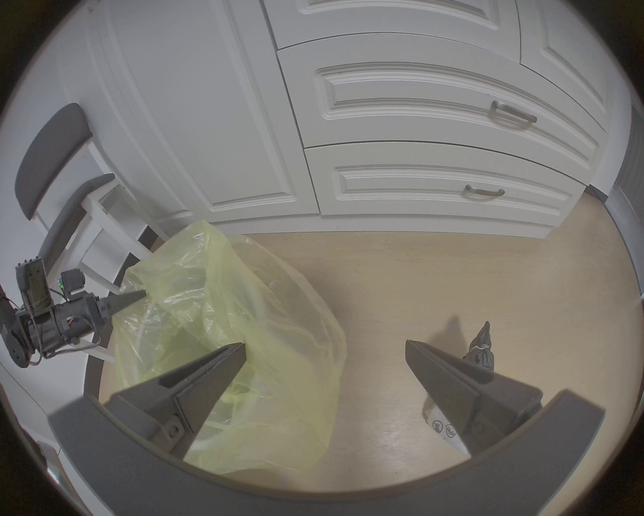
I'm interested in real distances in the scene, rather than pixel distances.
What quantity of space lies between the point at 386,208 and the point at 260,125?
1.085 feet

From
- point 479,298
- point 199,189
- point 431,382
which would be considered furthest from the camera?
point 199,189

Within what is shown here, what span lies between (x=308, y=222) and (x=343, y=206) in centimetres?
12.8

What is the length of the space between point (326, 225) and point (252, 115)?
0.34m

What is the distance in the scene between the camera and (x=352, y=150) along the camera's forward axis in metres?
0.29

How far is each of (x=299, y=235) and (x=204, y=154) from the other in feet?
1.14

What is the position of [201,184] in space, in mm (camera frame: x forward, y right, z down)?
(406, -339, -208)

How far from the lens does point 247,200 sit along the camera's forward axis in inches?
17.61

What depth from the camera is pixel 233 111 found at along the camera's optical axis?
0.25 m

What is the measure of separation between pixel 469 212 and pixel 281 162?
466mm

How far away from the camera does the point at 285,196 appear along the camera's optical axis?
0.42m

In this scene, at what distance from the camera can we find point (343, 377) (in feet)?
1.00

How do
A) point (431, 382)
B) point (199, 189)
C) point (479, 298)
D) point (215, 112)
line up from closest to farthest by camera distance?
point (431, 382) < point (215, 112) < point (479, 298) < point (199, 189)

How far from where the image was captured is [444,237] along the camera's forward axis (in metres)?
0.43

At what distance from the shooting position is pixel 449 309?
13.03 inches

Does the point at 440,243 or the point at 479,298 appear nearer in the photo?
the point at 479,298

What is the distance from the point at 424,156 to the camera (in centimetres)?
27.3

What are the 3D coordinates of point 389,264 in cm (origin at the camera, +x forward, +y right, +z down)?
(42.6, 17.4, 1.5)

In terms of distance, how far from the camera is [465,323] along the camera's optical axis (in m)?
0.30

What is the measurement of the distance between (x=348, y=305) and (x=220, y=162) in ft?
1.49

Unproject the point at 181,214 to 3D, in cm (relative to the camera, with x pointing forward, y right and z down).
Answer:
(52.4, -51.7, -16.3)

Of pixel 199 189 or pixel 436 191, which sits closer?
pixel 436 191

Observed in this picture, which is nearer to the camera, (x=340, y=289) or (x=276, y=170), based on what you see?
(x=276, y=170)
